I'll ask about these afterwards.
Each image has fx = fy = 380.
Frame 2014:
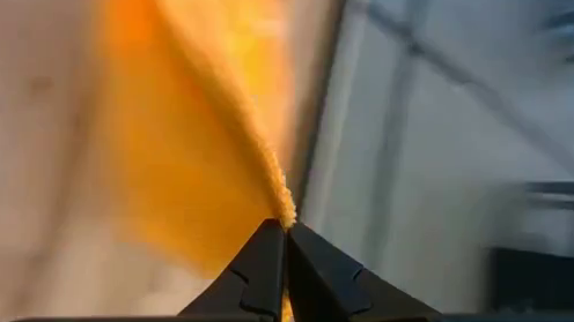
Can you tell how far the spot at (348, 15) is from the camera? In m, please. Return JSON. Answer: {"result_m": 0.50}
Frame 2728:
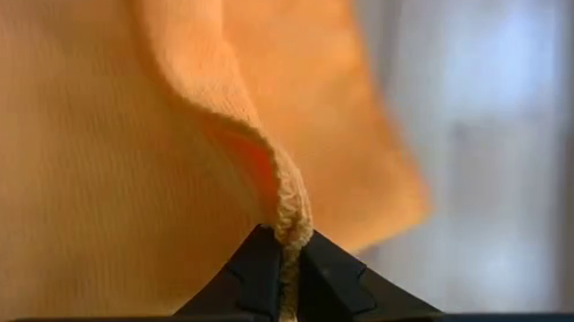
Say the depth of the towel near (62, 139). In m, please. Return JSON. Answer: {"result_m": 0.12}
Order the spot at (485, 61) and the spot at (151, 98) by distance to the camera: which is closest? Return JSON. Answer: {"result": "spot at (151, 98)"}
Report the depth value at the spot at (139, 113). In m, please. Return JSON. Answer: {"result_m": 0.13}
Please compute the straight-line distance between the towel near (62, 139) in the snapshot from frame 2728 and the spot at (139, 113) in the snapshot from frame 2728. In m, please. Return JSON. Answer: {"result_m": 0.03}
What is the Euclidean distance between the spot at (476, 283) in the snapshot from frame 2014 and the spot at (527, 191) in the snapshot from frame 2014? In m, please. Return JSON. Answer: {"result_m": 0.82}
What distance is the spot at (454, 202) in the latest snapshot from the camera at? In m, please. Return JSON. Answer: {"result_m": 0.19}
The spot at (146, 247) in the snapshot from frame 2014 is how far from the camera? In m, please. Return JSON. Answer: {"result_m": 0.35}
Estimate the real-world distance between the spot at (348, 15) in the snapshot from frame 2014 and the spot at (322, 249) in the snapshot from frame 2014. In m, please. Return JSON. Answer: {"result_m": 0.47}
